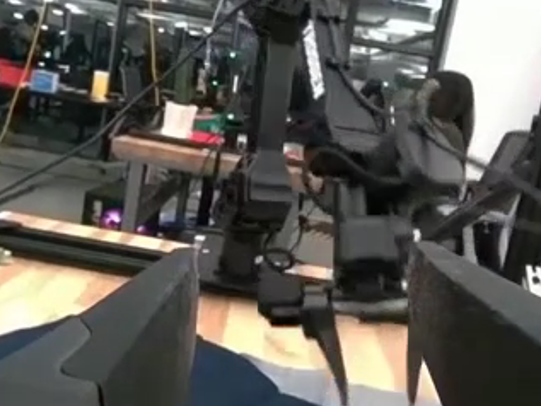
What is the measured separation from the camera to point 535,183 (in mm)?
710

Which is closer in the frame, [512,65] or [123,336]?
[123,336]

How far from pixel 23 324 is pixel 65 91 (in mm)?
3537

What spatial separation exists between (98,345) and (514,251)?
0.74 metres

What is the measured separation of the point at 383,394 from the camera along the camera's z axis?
553 millimetres

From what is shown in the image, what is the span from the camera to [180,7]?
13.666ft

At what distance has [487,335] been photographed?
0.258 feet

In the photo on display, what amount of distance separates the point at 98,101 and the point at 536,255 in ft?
11.06

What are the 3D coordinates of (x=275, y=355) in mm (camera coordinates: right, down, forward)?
(4, 159, 590)

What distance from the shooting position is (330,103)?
1.884 feet

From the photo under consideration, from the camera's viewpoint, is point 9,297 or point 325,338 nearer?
point 325,338

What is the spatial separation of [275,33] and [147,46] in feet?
12.45

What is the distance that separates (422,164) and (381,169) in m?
0.04

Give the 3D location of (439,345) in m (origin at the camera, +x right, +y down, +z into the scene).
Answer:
(0.028, 0.024, 0.094)

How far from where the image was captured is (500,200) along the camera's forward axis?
0.72m

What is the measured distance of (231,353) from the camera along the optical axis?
0.56 m

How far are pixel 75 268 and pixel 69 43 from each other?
12.806ft

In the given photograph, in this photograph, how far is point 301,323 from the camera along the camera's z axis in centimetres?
50.0

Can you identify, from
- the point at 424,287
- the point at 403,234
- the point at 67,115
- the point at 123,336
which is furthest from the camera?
the point at 67,115

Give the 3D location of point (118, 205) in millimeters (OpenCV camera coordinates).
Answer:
(-713, 10, 2563)

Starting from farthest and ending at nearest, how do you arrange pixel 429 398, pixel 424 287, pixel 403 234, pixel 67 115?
pixel 67 115 → pixel 429 398 → pixel 403 234 → pixel 424 287

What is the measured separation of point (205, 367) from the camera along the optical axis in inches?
20.64

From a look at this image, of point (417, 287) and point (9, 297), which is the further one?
point (9, 297)
